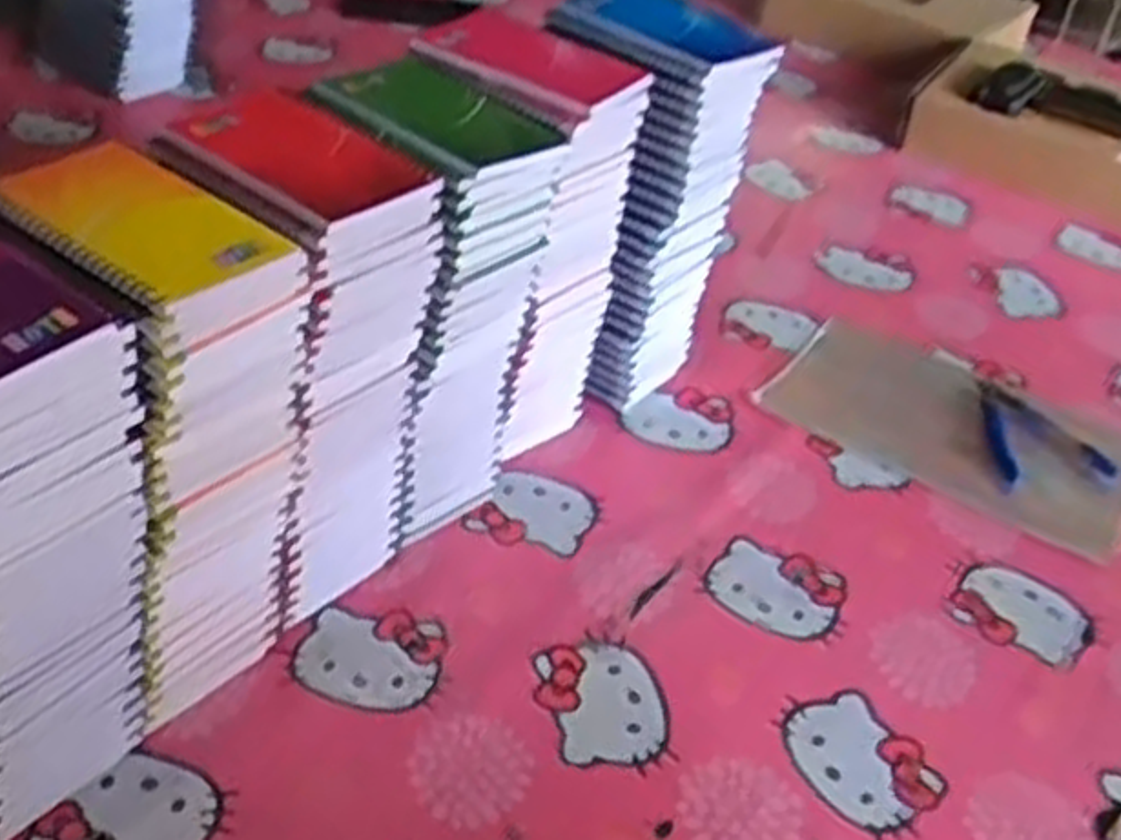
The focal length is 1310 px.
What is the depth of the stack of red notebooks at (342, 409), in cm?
73.0
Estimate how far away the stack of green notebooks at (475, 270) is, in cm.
79.1
